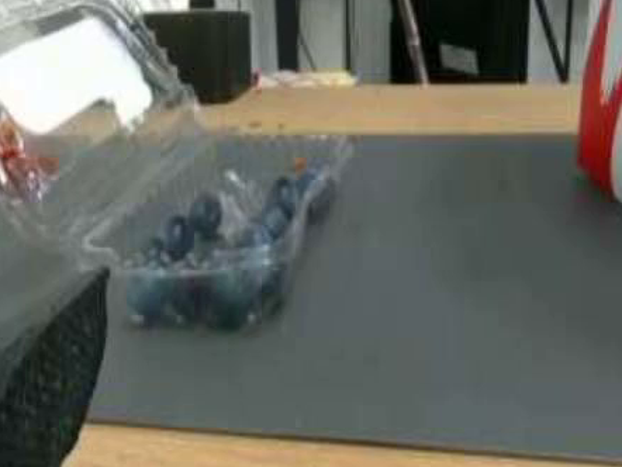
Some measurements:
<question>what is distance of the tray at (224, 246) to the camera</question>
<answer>About 31.3 cm from the camera.</answer>
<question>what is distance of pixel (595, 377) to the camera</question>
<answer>About 25.7 cm from the camera.</answer>
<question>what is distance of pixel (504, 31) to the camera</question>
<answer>About 217.9 cm from the camera.</answer>
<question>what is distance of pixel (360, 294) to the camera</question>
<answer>About 33.0 cm from the camera.</answer>
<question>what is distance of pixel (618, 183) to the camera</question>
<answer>About 40.8 cm from the camera.</answer>
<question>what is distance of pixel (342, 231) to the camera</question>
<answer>About 40.8 cm from the camera.</answer>
